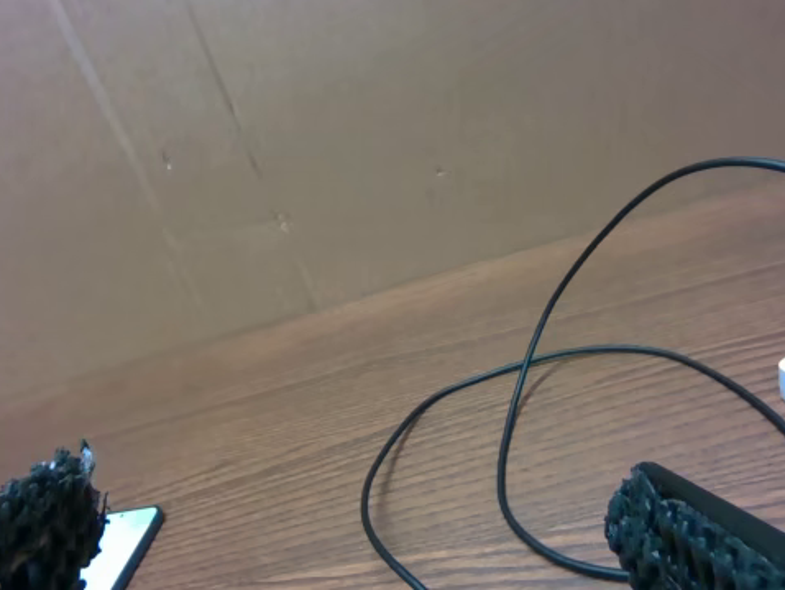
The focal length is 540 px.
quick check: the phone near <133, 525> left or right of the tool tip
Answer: Left
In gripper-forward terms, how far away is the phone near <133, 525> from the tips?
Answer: 21.9 cm
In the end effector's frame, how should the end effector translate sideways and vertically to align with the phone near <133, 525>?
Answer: 18.0 cm left, 25.7 cm down
